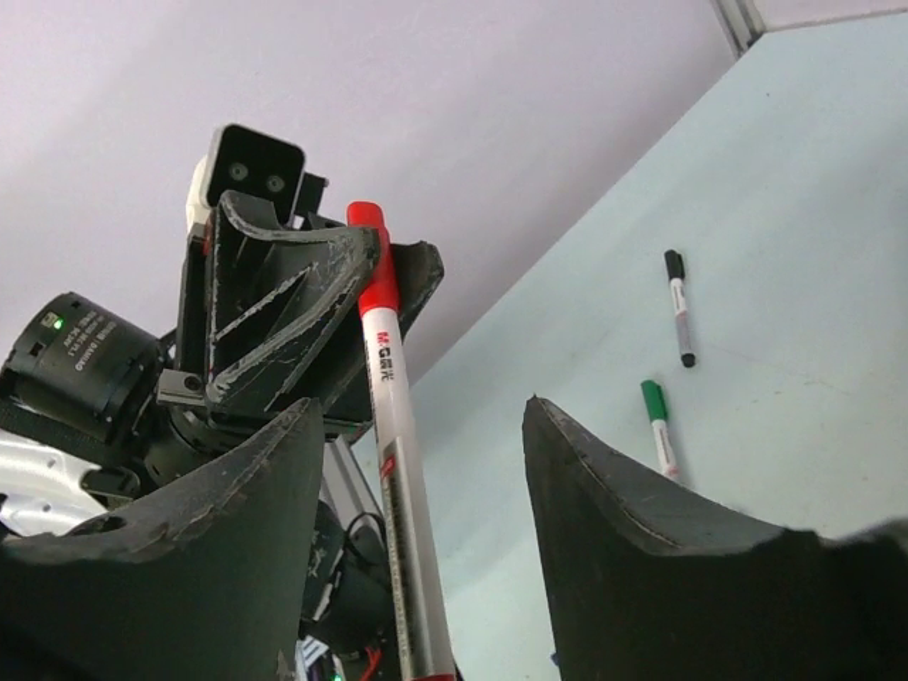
Query: Does nudging the green-capped marker at x=653, y=393 on its right side, as the camera sees it, move it farther or closer, relative to the red marker at x=423, y=637?
Result: closer
Query: If something were placed exactly halfway between the red marker at x=423, y=637 and the green-capped marker at x=653, y=393, would it appear to the right of the red marker at x=423, y=637?
Result: yes
Query: Which fits the blank to make this true, closer to or farther from: 'the green-capped marker at x=653, y=393 is ___ the camera than the red marker at x=423, y=637'?
Result: farther from
Query: If this photo were rotated 180 degrees, which would then sit nearer the bottom edge, the red marker at x=423, y=637 or the green-capped marker at x=653, y=393?
Result: the green-capped marker
Query: Adding atmospheric haze in post, where far objects fade toward gray, which of the green-capped marker at x=653, y=393 or the red marker at x=423, y=637 would fade more toward gray?
Result: the green-capped marker
